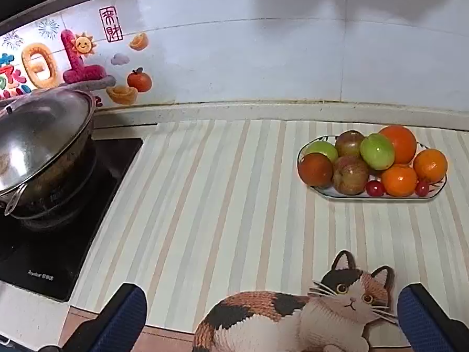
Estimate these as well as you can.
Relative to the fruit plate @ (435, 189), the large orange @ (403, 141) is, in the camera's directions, 5.8 centimeters left, 8.2 centimeters up and 1.0 centimeters forward.
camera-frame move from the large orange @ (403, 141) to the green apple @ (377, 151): 6.1 centimeters left, 2.3 centimeters down and 3.1 centimeters back
